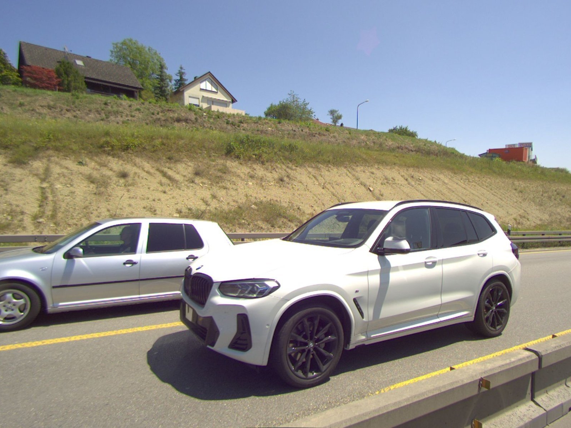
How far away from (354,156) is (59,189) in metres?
19.6

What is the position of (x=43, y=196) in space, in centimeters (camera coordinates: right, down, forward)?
(-862, -60, 1249)

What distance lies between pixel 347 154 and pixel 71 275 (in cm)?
2379

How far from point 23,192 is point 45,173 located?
153cm

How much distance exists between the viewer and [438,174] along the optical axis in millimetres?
30296

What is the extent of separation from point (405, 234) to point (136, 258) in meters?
3.77

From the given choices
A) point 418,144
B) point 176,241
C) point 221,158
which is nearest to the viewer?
point 176,241

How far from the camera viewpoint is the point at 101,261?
15.9 feet

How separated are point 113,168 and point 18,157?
3319 millimetres

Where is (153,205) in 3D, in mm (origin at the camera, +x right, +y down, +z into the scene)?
(-5250, -341, 14027)

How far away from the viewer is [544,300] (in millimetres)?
6295

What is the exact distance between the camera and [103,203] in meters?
13.2

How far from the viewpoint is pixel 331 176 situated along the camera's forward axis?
22.4 meters

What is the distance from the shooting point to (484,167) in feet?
121

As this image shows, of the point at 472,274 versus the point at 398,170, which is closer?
the point at 472,274

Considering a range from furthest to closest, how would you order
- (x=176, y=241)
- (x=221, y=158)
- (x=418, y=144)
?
(x=418, y=144)
(x=221, y=158)
(x=176, y=241)

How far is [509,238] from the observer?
4.88m

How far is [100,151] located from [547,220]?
3302 centimetres

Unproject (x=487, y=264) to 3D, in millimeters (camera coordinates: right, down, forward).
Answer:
(2537, 606, 4410)

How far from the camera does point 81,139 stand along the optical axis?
16.2m

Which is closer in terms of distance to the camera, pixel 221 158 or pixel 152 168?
pixel 152 168

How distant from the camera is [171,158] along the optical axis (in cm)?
1754

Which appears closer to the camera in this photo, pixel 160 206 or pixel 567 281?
pixel 567 281
